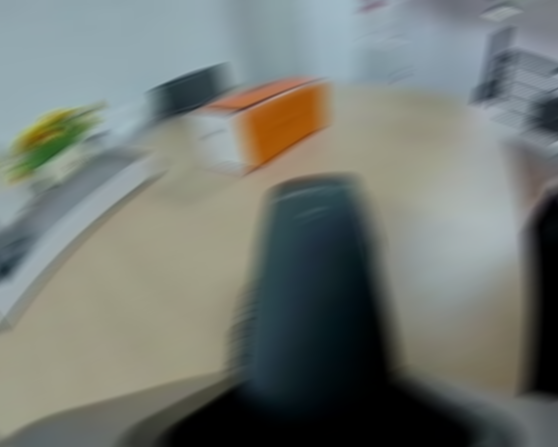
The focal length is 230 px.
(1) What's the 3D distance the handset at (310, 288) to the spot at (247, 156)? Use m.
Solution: 0.202
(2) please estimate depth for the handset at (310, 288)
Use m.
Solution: 0.098
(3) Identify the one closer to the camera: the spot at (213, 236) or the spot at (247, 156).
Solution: spot at (213, 236)
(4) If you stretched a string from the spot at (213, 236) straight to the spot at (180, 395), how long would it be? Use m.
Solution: 0.146
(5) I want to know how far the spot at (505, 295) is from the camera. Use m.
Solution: 0.102
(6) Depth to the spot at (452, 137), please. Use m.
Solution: 0.273
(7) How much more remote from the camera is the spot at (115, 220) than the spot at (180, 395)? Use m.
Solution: 0.209
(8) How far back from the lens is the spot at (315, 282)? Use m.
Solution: 0.099
